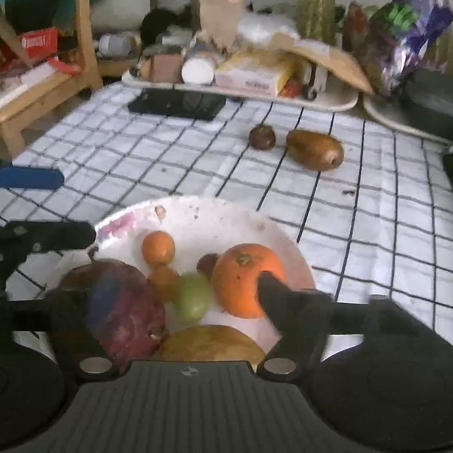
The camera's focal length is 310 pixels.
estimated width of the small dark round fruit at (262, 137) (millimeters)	33
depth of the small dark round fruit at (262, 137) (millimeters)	360
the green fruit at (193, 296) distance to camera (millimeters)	205
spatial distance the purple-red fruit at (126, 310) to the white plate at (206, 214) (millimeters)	130
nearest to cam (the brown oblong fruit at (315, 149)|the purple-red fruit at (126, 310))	purple-red fruit
